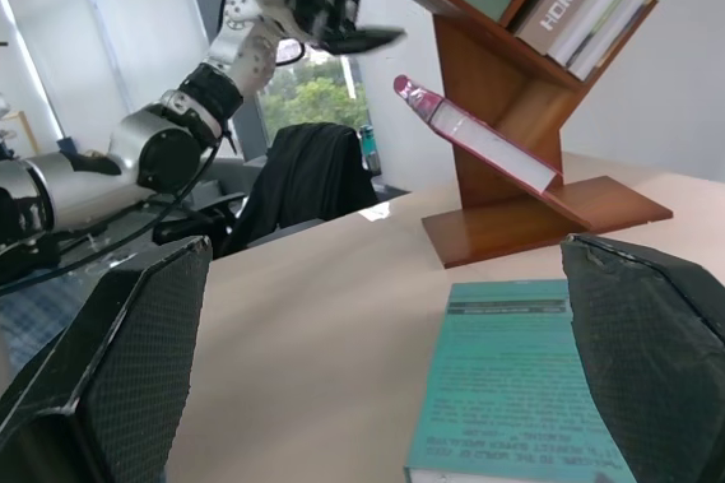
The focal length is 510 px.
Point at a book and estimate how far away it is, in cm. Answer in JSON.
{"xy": [466, 136], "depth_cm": 50.3}
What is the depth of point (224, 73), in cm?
50.4
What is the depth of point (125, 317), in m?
0.07
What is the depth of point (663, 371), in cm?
6.9
